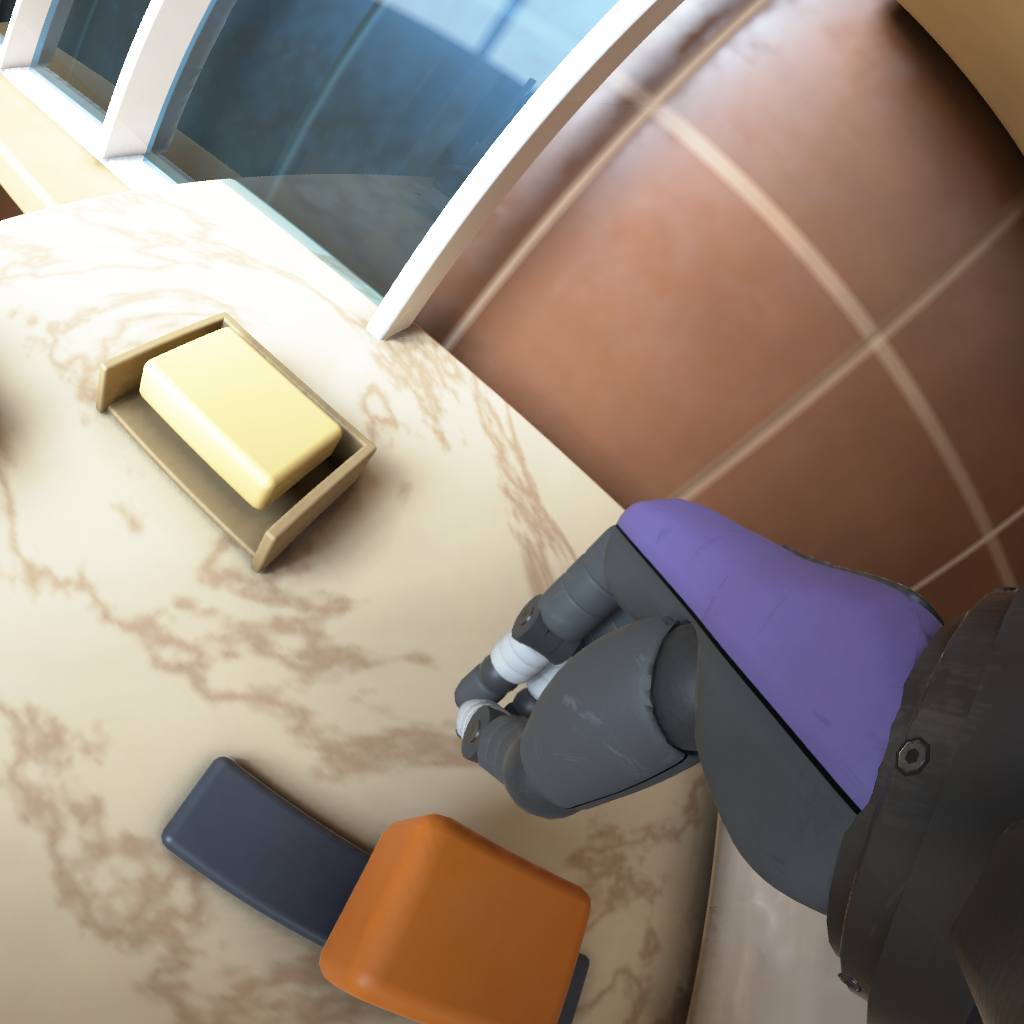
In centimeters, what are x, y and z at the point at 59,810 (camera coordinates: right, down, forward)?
(-17.4, 11.5, 12.5)

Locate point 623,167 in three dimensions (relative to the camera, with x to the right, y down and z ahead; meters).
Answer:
(0.101, -0.312, 0.398)

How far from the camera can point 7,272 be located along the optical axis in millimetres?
213

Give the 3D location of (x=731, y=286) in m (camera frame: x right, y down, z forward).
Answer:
(0.203, -0.209, 0.427)

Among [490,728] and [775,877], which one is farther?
[490,728]

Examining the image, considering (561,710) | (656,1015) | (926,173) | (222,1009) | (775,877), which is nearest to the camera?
(775,877)

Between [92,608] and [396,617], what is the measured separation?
16.4cm

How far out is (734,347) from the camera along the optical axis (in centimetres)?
45.7

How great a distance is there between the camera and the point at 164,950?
4.64 inches

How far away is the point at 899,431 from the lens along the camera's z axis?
0.436 metres

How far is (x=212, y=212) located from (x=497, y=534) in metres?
0.411

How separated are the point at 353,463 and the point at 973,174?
0.589 meters

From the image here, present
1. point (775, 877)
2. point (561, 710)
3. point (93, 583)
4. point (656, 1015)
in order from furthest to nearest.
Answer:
1. point (656, 1015)
2. point (93, 583)
3. point (561, 710)
4. point (775, 877)

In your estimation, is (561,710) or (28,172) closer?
(561,710)

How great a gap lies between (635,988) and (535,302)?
1.865 ft

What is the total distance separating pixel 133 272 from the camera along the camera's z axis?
11.49 inches

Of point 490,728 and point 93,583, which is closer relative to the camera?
point 490,728

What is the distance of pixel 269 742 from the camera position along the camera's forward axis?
202 mm

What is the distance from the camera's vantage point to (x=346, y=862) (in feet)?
0.588

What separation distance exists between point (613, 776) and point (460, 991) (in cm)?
11.5

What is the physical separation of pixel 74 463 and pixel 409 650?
211mm

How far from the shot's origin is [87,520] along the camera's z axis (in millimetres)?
197

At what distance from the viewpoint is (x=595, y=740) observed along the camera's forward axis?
0.270ft
